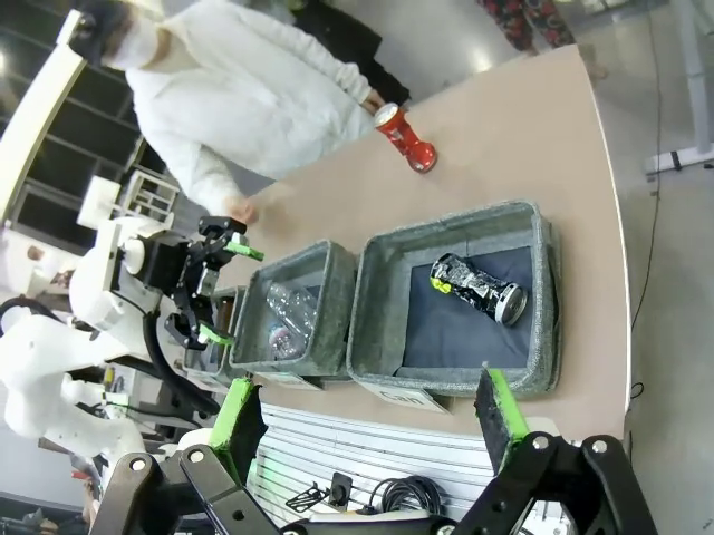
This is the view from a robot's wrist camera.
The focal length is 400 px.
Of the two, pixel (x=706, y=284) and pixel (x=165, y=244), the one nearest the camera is pixel (x=165, y=244).
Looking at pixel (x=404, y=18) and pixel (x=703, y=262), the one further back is pixel (x=404, y=18).
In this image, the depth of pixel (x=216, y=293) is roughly 41.2 inches.
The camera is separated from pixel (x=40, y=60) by 174.8 inches.
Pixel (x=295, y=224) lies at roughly 37.7 inches from the camera.
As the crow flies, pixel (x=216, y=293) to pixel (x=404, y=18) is 100.5 inches.
